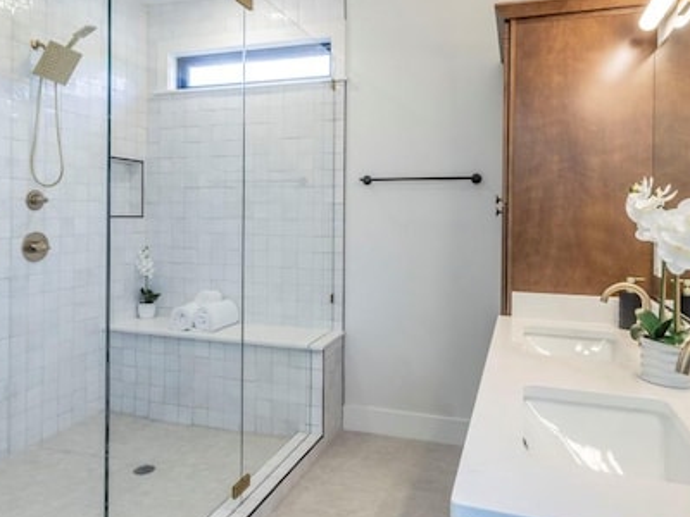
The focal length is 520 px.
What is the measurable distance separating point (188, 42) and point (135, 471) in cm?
231

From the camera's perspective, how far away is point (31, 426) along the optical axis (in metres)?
2.46

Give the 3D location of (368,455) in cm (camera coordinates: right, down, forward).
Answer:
(12, 105, 282)

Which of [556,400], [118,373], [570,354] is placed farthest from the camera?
[118,373]

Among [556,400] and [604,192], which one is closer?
[556,400]

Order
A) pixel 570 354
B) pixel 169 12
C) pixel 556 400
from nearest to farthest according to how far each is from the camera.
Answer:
pixel 556 400 → pixel 570 354 → pixel 169 12

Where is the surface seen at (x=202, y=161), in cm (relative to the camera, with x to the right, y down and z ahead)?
(-82, -56, 299)

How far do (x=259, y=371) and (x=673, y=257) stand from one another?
2.06 meters

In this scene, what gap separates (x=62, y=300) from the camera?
255cm

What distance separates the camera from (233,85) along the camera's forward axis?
3.06 meters

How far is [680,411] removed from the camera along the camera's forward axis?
1170mm

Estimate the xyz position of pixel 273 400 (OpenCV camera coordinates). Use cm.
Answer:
(-39, 76, 283)

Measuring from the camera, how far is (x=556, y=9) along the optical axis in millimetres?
2083

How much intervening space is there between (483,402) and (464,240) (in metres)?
1.82

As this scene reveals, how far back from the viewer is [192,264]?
3.06m

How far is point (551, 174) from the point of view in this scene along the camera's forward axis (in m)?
2.11

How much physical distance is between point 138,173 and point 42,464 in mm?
1516

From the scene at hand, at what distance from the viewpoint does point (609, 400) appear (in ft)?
4.09

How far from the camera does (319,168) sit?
123 inches

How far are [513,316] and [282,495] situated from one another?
1287 mm

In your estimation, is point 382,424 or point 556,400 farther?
point 382,424

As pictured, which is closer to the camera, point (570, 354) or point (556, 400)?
point (556, 400)

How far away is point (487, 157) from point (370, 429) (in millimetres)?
1711
